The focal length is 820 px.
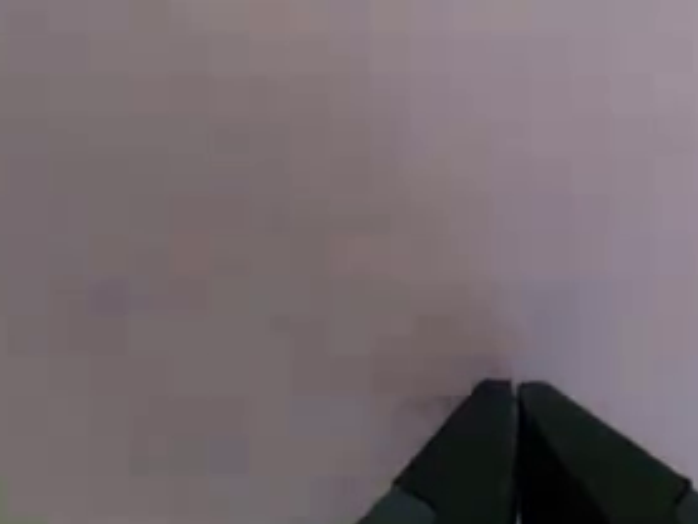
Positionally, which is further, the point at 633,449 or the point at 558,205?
the point at 558,205

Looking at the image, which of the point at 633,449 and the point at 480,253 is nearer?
the point at 633,449

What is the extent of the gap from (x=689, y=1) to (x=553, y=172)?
3.0 centimetres

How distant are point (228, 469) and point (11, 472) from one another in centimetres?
2.4

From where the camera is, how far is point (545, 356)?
0.359 feet

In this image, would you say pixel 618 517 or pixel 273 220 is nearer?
pixel 618 517

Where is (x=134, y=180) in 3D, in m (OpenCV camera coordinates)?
(-0.024, -0.009, 0.097)

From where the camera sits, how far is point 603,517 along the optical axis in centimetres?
6.7

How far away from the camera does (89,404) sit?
100mm

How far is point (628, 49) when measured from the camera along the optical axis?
4.15 inches

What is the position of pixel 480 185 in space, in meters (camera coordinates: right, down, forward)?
(0.017, -0.010, 0.104)

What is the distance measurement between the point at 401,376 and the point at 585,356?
0.026m

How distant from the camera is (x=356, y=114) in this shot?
0.100 metres

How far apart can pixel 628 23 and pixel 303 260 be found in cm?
5.2

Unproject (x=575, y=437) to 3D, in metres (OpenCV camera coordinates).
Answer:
(0.023, 0.018, 0.082)

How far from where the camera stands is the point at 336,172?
0.331 ft

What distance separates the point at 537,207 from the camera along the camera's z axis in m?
0.106

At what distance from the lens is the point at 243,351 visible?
0.102 m

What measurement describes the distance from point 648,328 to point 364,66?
54 millimetres

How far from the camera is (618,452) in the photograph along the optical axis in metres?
0.077
